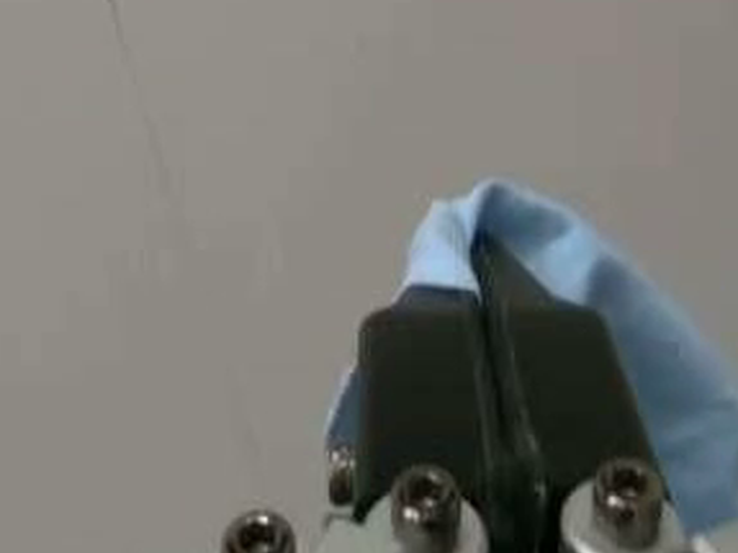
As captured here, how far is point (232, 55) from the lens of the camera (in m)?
0.60

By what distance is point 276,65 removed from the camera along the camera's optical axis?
0.61m

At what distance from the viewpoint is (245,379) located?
0.58m

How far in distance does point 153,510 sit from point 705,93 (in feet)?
1.84

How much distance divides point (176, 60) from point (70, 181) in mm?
96

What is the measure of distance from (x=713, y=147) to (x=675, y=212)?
6.8 centimetres

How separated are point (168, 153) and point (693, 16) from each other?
19.43 inches

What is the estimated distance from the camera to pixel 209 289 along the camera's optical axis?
578 millimetres

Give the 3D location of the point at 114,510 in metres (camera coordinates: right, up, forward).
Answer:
(-0.166, -0.115, 0.546)

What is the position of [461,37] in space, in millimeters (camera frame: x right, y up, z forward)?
(75, 144, 675)

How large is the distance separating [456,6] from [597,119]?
0.15m

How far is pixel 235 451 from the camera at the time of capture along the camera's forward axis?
0.58m

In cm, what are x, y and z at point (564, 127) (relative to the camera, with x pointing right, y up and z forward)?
(16.6, 9.5, 70.6)

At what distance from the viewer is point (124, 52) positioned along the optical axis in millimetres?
571

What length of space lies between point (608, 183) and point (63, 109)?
441mm

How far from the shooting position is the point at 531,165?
2.287 ft

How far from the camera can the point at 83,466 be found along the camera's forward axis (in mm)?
540

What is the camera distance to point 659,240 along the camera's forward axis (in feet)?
2.41
